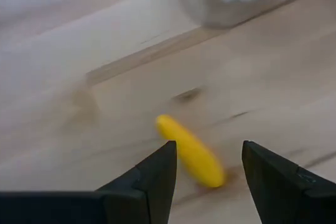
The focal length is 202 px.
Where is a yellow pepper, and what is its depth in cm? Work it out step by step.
Position in the image: (191, 153)
Endpoints: (162, 114), (219, 186)
Apparent size = √((219 - 162)² + (186 - 114)²) = 92 px
Real size ≈ 6.7 cm
Depth = focal length × real size / apparent size = 202 × 6.7 / 92 = 14.7 cm
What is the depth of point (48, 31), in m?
0.157
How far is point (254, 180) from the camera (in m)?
0.090
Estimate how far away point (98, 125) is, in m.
0.151
